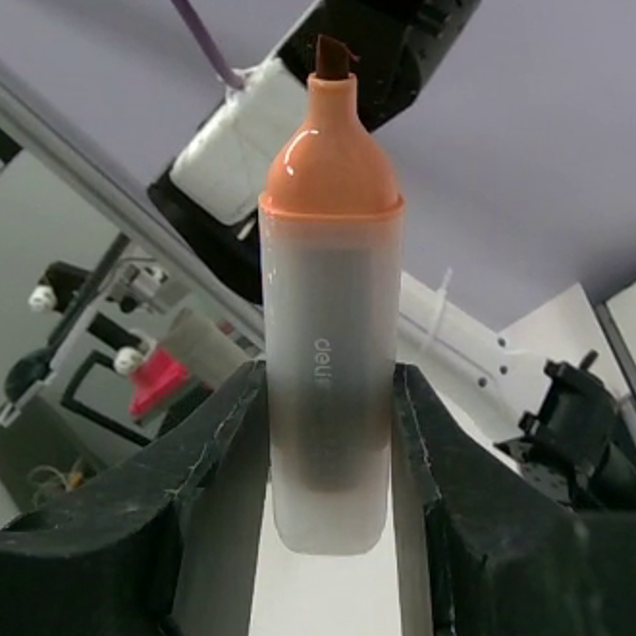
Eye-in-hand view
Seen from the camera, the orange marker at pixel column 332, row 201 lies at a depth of 0.12 m.
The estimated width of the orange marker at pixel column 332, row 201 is 0.02 m.
